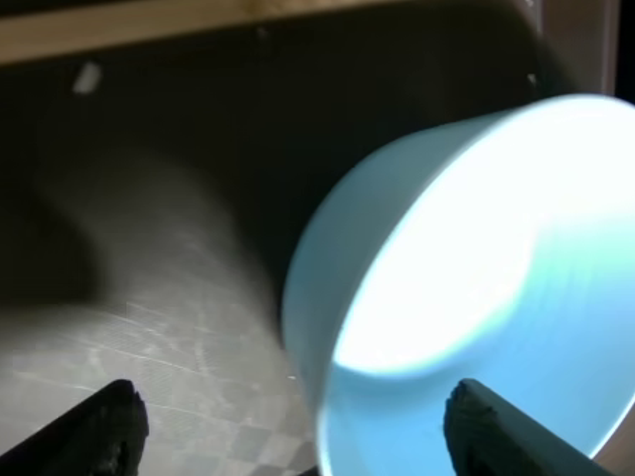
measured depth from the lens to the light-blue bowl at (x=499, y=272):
6.4 inches
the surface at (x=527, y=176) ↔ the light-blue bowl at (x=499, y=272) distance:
1.4 inches
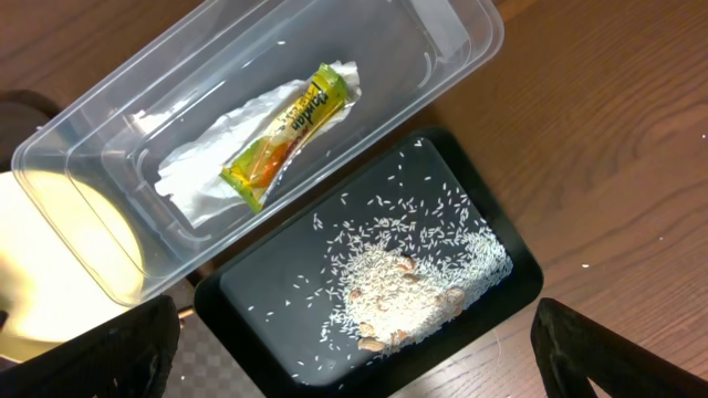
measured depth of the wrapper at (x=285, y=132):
12.0 inches
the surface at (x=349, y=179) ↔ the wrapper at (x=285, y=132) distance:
3.0 inches
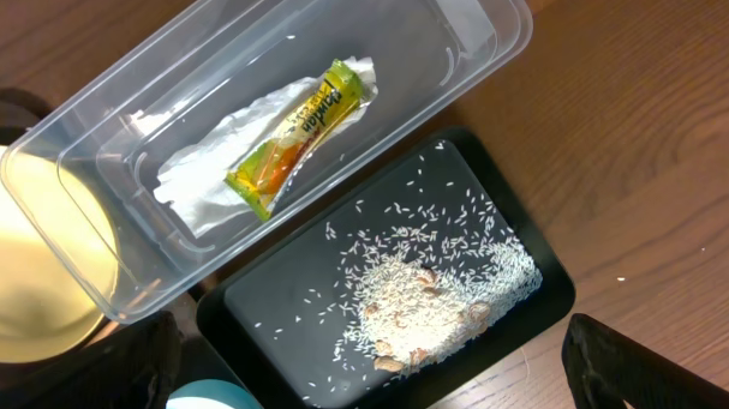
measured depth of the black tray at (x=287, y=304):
13.9 inches
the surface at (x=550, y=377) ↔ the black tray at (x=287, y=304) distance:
10.1 inches
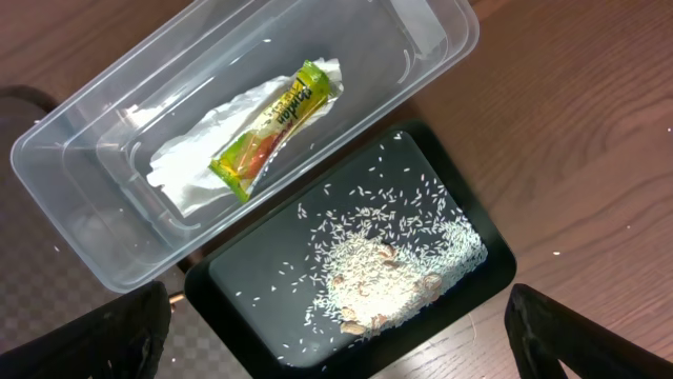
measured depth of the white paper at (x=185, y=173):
12.4 inches
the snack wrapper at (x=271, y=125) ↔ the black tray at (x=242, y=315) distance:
7.9 inches
